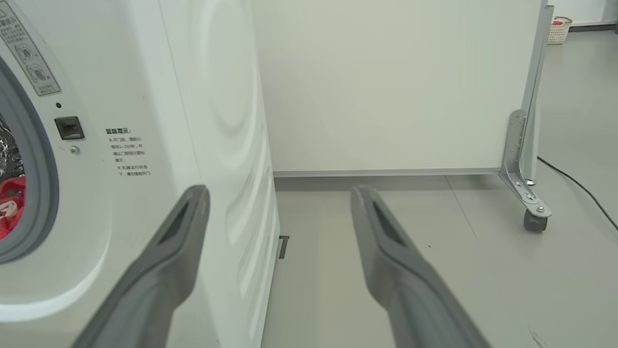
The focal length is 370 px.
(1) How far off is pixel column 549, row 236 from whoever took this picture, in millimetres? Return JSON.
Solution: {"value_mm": 837}
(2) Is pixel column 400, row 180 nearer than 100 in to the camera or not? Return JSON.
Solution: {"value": true}
